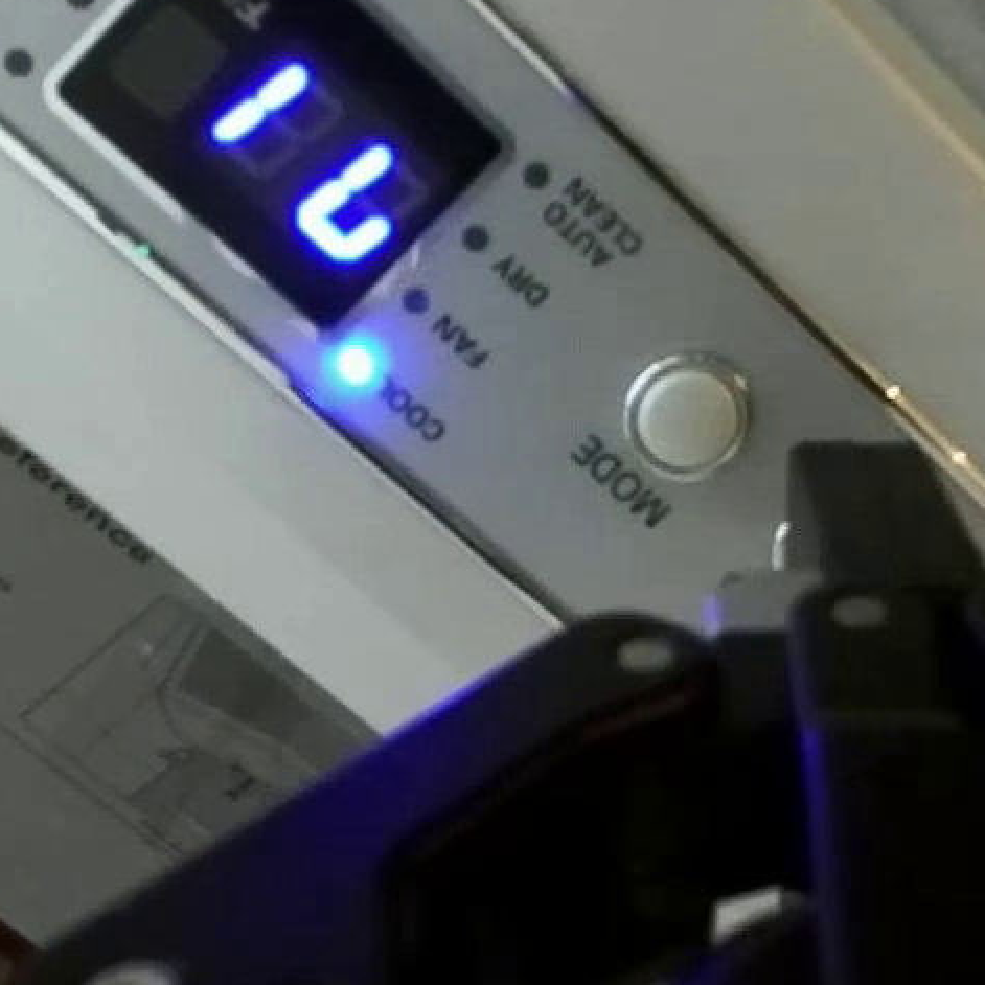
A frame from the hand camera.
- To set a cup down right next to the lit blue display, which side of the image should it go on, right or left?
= left
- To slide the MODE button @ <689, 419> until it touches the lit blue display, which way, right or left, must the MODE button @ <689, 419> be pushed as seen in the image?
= left
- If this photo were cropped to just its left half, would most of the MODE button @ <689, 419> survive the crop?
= no
